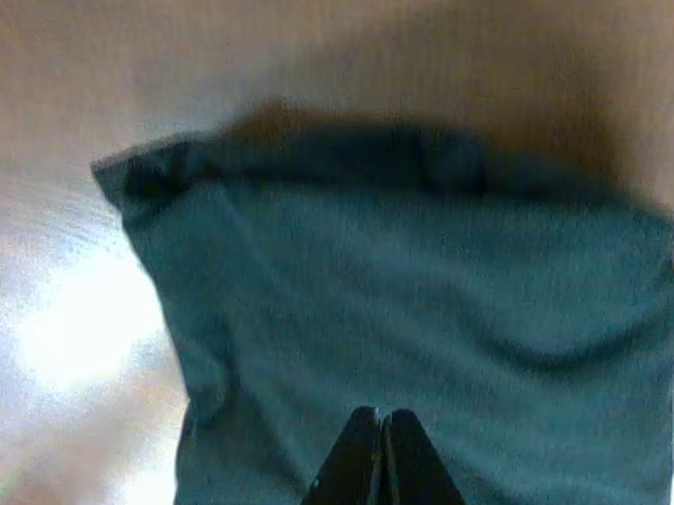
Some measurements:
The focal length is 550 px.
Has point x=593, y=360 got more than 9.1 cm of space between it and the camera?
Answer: Yes
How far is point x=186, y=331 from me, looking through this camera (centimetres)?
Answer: ~25.8 cm
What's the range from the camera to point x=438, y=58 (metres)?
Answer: ~0.200 m
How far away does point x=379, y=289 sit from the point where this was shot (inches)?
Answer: ~8.3 in
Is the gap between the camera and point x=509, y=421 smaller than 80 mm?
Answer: No
